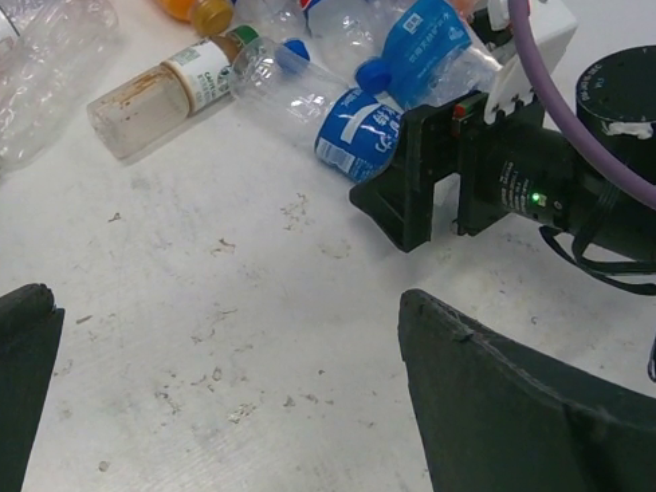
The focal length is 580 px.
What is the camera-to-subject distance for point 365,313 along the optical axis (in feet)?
1.505

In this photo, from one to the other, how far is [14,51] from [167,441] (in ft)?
1.256

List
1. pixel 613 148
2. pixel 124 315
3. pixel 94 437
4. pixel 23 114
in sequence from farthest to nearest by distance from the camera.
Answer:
1. pixel 23 114
2. pixel 124 315
3. pixel 94 437
4. pixel 613 148

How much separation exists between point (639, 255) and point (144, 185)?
0.362 m

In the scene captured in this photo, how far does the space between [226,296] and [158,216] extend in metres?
0.093

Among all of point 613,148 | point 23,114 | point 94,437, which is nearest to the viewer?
point 613,148

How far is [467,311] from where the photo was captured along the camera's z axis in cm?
47.1

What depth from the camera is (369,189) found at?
43.6cm

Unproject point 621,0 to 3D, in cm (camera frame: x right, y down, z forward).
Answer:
(31.3, -26.5, 66.5)

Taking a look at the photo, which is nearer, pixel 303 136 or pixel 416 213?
pixel 416 213

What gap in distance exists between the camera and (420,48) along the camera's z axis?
0.530 metres

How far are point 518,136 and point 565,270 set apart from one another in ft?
0.576

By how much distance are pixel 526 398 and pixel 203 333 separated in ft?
1.222

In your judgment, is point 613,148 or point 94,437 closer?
point 613,148

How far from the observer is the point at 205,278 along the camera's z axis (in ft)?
1.492

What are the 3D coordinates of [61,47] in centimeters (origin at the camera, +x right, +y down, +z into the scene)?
(-25.5, -19.0, 52.1)

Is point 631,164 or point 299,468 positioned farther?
point 299,468

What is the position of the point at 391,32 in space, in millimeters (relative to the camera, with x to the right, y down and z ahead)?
(56, -195, 540)

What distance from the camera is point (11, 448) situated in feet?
0.371

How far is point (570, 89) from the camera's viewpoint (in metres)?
0.594

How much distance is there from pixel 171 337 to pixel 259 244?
0.104 metres

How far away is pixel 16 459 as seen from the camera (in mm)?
116

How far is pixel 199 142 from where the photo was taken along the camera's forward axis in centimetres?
51.5
